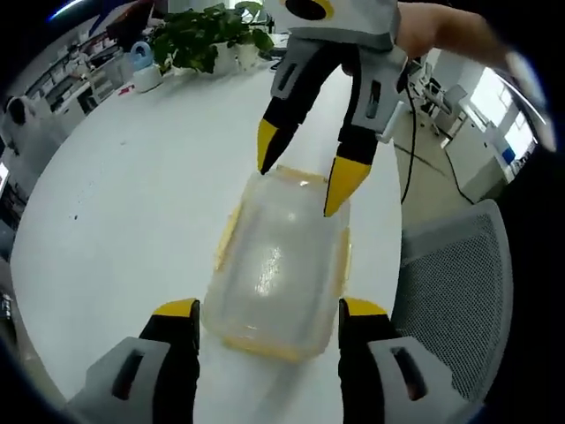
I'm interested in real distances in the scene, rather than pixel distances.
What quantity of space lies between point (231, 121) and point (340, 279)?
34.9 centimetres

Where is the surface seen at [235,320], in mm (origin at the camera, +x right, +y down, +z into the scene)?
(-49, 122, 187)

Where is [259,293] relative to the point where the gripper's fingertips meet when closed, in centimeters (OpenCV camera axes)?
(-1.8, 4.3, 8.0)

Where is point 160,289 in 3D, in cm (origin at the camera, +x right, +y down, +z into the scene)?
(-15.1, 9.7, 19.3)

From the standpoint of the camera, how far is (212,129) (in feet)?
1.089

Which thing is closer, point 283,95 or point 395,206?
point 283,95

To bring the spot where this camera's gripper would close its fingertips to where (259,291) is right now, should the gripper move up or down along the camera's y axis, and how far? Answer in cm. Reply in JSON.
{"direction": "down", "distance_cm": 4.0}

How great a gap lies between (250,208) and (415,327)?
0.297m

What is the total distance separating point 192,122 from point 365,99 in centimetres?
37.1

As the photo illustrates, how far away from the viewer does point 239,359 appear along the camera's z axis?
0.539 ft

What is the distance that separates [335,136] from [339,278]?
27.3 centimetres

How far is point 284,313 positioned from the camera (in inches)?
7.68

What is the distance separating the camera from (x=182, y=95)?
41.1cm

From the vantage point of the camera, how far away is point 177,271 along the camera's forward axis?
0.678ft

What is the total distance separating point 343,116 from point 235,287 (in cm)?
42.6

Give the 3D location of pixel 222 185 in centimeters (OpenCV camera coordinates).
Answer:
(-8.3, -4.3, 27.0)

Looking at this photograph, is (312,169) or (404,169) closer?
(312,169)

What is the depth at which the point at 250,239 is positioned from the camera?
235 millimetres

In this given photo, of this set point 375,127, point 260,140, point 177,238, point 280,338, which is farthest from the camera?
point 177,238

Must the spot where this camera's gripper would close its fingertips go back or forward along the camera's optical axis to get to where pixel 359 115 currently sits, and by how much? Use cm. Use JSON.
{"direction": "back", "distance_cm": 2.7}

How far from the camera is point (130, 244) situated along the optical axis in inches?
8.43

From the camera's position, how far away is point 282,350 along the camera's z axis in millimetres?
173

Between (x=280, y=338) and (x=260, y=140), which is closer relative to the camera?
(x=260, y=140)

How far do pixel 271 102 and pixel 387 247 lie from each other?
246 millimetres

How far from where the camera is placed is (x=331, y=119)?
373mm

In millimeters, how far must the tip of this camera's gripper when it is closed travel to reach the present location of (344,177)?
88

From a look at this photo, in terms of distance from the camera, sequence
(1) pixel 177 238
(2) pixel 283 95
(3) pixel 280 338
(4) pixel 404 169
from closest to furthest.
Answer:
(2) pixel 283 95
(3) pixel 280 338
(1) pixel 177 238
(4) pixel 404 169
